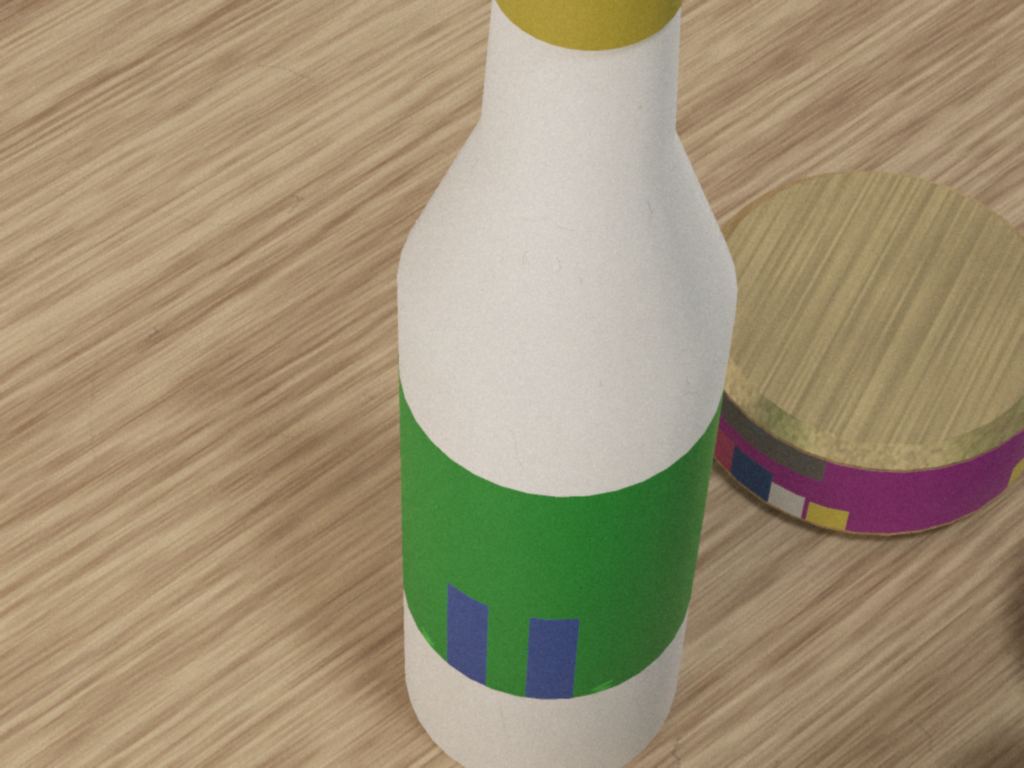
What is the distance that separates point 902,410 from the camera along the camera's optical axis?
0.565 meters

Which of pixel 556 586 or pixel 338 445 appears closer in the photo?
pixel 556 586

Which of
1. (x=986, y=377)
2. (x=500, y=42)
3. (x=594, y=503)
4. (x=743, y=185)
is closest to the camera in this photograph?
(x=500, y=42)

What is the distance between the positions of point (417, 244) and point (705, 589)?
16.2 centimetres

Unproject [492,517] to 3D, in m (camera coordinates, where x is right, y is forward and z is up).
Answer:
(-0.004, 0.466, -0.024)

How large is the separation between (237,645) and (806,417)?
5.30 inches

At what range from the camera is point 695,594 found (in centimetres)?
57.8

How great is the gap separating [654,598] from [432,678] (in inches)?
2.34

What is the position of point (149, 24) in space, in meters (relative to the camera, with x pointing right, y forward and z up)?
(-0.095, 0.673, 0.094)

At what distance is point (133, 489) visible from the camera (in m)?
0.590

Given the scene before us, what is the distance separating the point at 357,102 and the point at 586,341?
0.811 feet

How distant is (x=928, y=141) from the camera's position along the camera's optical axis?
0.657 metres

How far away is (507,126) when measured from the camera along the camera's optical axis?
405mm

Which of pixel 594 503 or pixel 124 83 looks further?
pixel 124 83

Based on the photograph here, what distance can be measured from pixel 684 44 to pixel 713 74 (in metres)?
0.013

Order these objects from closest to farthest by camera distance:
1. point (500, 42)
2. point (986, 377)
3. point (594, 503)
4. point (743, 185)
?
point (500, 42) < point (594, 503) < point (986, 377) < point (743, 185)

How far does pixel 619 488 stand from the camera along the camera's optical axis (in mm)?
456

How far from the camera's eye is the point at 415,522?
493 mm

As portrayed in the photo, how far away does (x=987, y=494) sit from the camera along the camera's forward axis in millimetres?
583

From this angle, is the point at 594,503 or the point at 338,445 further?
the point at 338,445

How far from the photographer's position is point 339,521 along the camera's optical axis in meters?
0.586

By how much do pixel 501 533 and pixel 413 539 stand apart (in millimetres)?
36

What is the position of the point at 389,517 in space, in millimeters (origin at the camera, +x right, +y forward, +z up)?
(-28, 587, -30)
